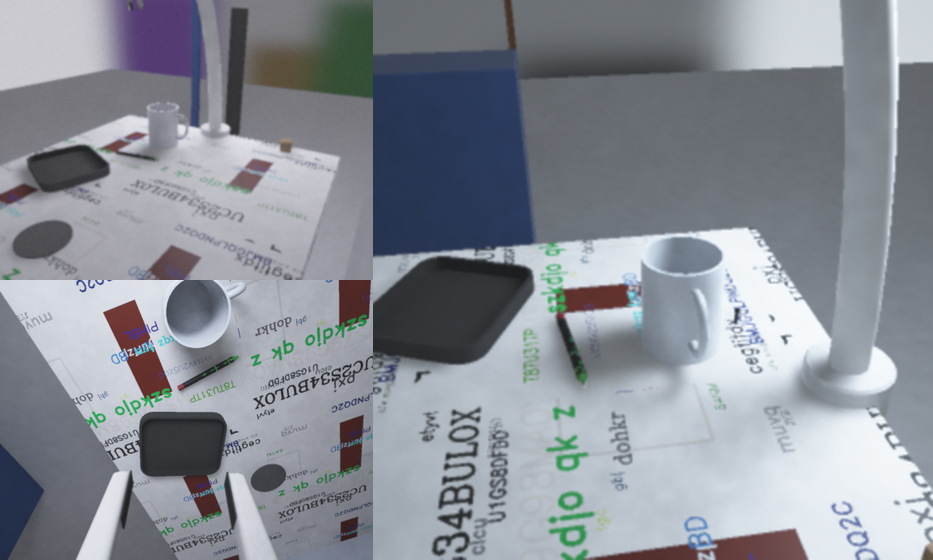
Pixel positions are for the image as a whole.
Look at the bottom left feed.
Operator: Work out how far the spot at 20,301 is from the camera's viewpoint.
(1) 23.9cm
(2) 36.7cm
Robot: 2
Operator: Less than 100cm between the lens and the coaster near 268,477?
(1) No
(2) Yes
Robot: 2
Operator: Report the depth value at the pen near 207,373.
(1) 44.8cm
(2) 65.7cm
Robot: 1
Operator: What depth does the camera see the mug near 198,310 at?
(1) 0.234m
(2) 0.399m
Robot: 2
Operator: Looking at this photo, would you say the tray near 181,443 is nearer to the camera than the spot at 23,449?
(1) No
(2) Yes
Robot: 2
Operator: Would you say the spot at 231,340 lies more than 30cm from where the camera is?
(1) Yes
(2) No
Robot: 1
